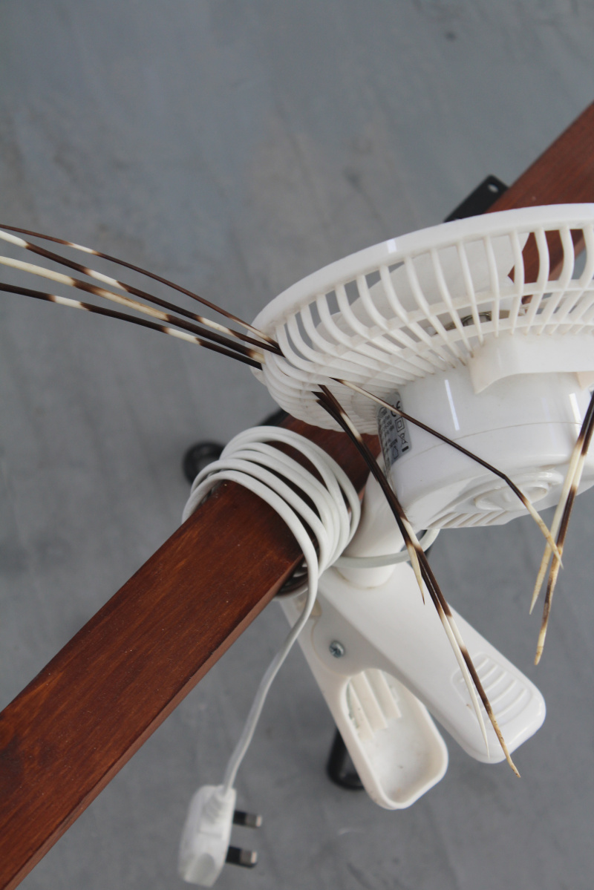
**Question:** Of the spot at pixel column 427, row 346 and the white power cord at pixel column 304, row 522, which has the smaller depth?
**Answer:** The spot at pixel column 427, row 346

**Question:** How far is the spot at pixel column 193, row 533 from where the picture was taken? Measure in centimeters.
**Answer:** 37.5 centimeters

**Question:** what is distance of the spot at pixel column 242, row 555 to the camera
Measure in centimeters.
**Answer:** 37.3 centimeters

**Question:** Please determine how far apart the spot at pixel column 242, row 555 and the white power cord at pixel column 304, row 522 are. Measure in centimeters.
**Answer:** 3.1 centimeters

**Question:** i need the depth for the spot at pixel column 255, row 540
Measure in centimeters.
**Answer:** 37.7 centimeters

